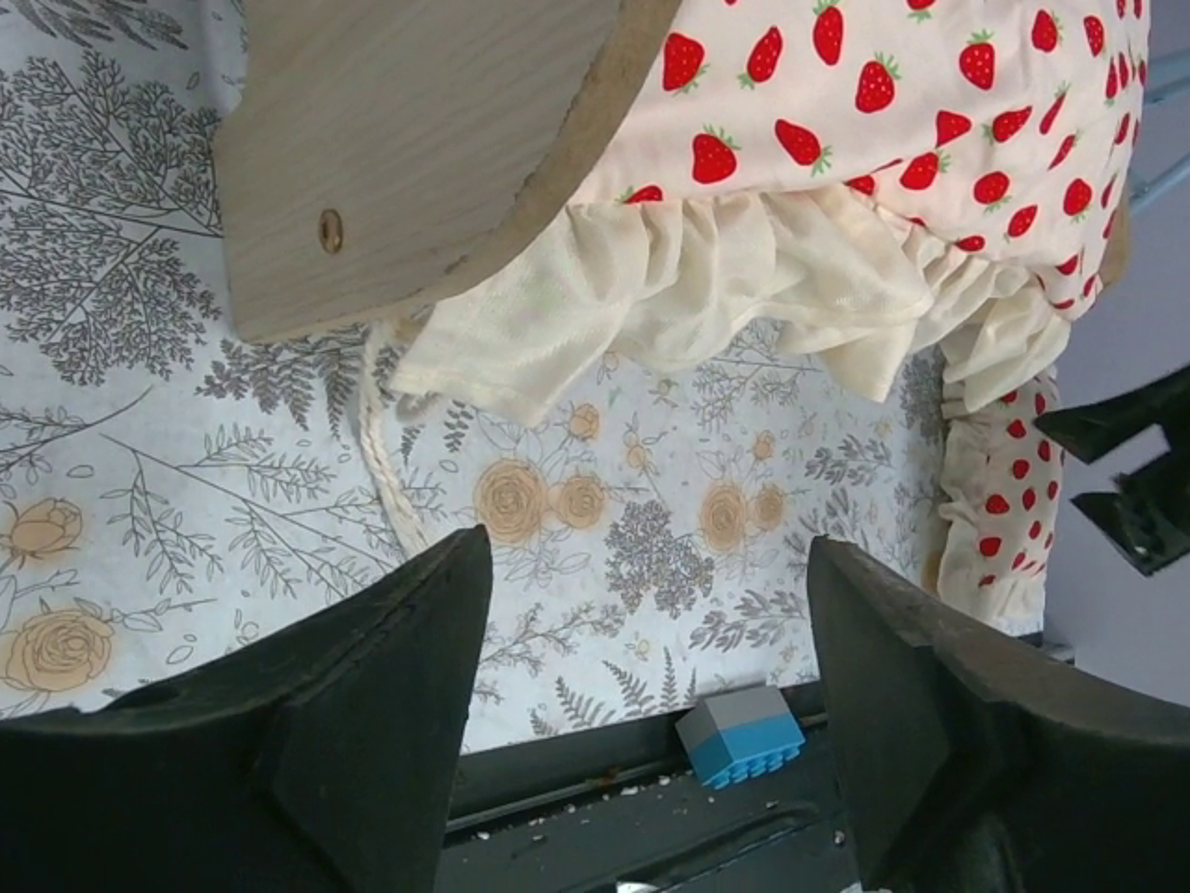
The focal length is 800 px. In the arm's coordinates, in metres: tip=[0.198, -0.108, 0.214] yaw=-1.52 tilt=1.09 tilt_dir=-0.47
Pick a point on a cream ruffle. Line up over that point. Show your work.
Cream ruffle: pixel (644, 278)
Going straight down, the gripper lands at: (279, 505)
Offset right in the image: about 0.069 m
Offset up in the image: about 0.075 m
Image right, in the arm's axes = (cos(yaw), sin(yaw)) = (cos(-1.52), sin(-1.52)) = (0.051, -0.999)
Image up, in the arm's axes = (-sin(yaw), cos(yaw)) = (0.999, 0.051)
Move = offset right * image right + offset up * image up = 0.069 * (0.051, -0.999) + 0.075 * (0.999, 0.051) = (0.078, -0.065) m
New position = tip + move = (0.198, -0.108) + (0.078, -0.065) = (0.276, -0.173) m
Length of the move = sqrt(0.078^2 + (-0.065)^2) = 0.102 m
Lined up already (within 0.02 m)? 0.102 >= 0.02, so no
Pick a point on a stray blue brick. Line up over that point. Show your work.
Stray blue brick: pixel (742, 735)
Going straight down, the gripper lands at: (279, 505)
Offset right in the image: about 0.242 m
Offset up in the image: about -0.138 m
Image right, in the arm's axes = (cos(yaw), sin(yaw)) = (cos(-1.52), sin(-1.52)) = (0.051, -0.999)
Image up, in the arm's axes = (-sin(yaw), cos(yaw)) = (0.999, 0.051)
Move = offset right * image right + offset up * image up = 0.242 * (0.051, -0.999) + (-0.138) * (0.999, 0.051) = (-0.126, -0.249) m
New position = tip + move = (0.198, -0.108) + (-0.126, -0.249) = (0.072, -0.357) m
Length of the move = sqrt((-0.126)^2 + (-0.249)^2) = 0.279 m
Lined up already (within 0.02 m)? 0.279 >= 0.02, so no
